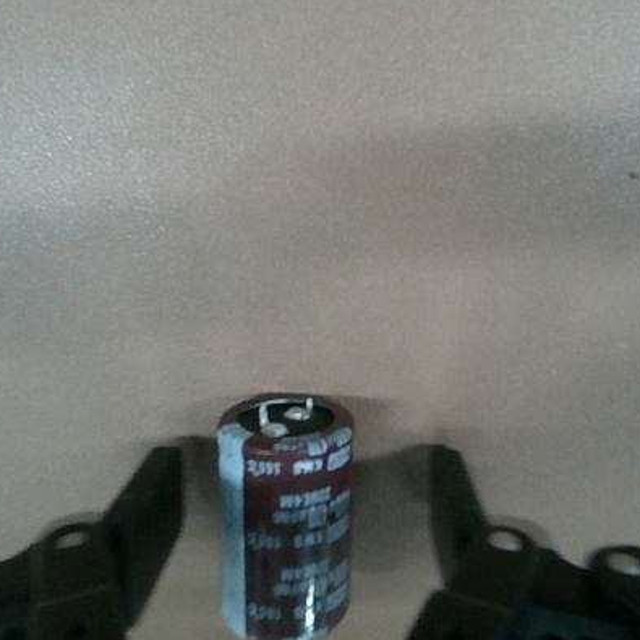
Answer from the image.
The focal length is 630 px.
Prompt: Distance, please: fingertips to the dark red capacitor. (in centimetres)
Response: 3.7 centimeters

